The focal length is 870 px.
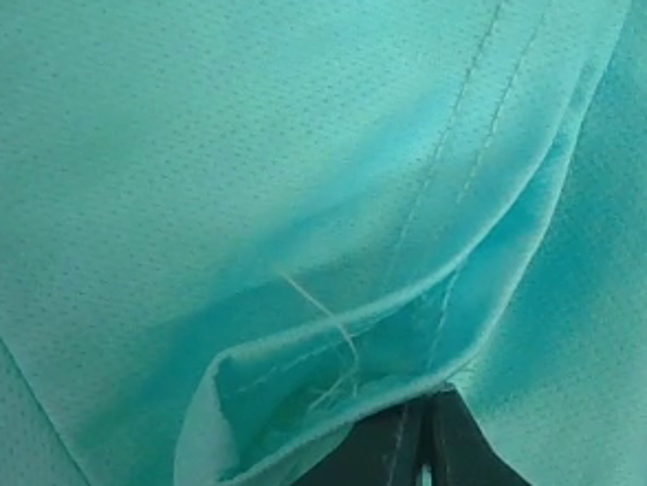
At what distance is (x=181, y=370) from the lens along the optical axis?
14.0 centimetres

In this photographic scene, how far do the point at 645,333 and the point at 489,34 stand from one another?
2.39 inches

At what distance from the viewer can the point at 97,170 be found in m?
0.132

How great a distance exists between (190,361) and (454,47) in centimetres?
6.6

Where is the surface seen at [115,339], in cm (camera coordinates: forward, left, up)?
(13.7, 3.2, -1.5)

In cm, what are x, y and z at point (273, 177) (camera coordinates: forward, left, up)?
(13.7, 0.7, 1.0)

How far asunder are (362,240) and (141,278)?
35 mm

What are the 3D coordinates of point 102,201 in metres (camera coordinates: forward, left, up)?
(0.133, 0.032, 0.006)

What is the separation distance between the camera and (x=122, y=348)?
0.138 metres

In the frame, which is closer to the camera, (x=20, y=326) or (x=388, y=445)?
(x=388, y=445)

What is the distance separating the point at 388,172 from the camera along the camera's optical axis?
14.2 centimetres

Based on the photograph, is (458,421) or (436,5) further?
(436,5)

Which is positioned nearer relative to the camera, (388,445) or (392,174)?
(388,445)

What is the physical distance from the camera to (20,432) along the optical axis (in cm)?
13.6

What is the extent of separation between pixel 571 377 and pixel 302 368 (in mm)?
49

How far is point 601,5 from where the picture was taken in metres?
0.145

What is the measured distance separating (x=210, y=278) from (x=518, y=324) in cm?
5.4

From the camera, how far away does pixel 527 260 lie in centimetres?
14.7

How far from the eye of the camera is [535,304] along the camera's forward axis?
5.92 inches

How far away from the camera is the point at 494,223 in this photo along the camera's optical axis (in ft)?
0.475
